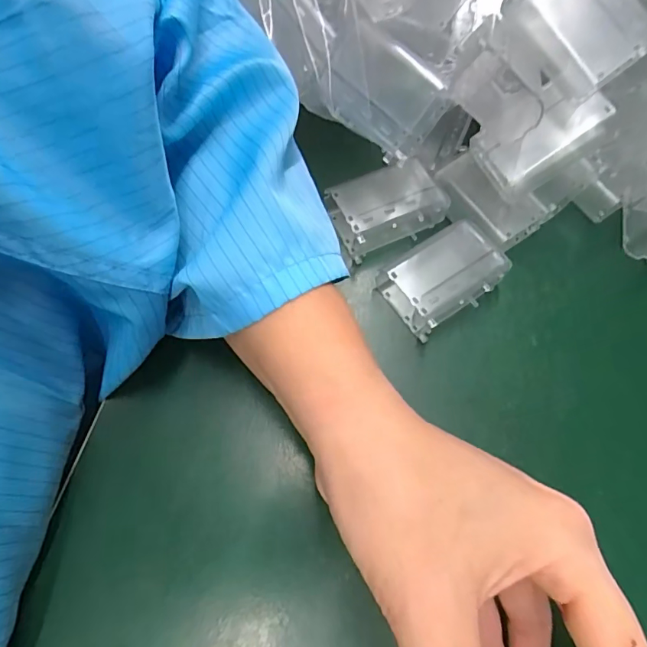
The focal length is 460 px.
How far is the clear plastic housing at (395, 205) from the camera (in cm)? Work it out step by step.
Opposite edges: (342, 246), (446, 195)
Physical span: about 6.4 cm
Span in the image = sqrt((446 - 342)^2 + (246 - 195)^2) = 116 px
Depth = focal length * physical span / span in the image = 460 * 6.4 / 116 = 25.4 cm
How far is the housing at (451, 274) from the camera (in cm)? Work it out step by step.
Opposite edges: (395, 312), (491, 242)
Physical span: about 6.2 cm
Span in the image = sqrt((491 - 395)^2 + (312 - 242)^2) = 119 px
Depth = focal length * physical span / span in the image = 460 * 6.2 / 119 = 24.0 cm
